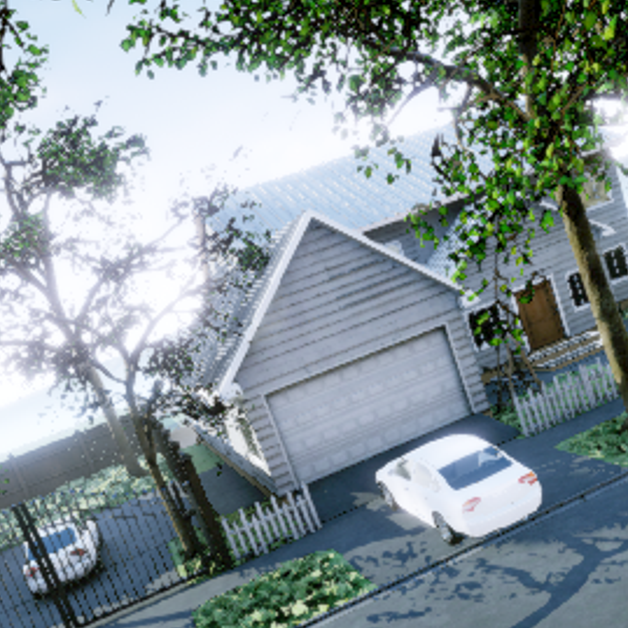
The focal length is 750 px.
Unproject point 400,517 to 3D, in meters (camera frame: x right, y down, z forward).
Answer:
(1.80, 4.26, 14.99)

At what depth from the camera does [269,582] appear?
13891mm

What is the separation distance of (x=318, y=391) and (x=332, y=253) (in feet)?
11.0

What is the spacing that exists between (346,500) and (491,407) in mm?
6529

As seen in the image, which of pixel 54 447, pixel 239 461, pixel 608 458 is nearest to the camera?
pixel 608 458

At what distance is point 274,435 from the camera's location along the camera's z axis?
1781 centimetres

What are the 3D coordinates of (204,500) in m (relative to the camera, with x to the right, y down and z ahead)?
(-2.31, 4.00, 15.36)

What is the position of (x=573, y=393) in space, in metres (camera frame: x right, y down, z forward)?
(6.30, 2.02, 17.95)

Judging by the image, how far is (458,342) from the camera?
19.2 meters

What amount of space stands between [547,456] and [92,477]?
27.0 metres

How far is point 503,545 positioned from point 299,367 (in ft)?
24.2

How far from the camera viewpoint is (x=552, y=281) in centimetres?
2572

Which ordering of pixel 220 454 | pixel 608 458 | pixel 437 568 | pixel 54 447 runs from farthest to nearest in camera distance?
pixel 54 447
pixel 220 454
pixel 608 458
pixel 437 568

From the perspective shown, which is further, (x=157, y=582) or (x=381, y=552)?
(x=157, y=582)

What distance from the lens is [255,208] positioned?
29.4m

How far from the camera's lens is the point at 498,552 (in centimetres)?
1191

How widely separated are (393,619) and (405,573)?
1.65 metres

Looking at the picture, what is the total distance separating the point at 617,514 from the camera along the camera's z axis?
11.7 m

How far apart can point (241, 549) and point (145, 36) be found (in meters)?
10.6

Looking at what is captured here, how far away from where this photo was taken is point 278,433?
1797 cm

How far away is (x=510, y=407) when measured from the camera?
2003cm

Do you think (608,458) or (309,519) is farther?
(309,519)

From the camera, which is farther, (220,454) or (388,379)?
(220,454)
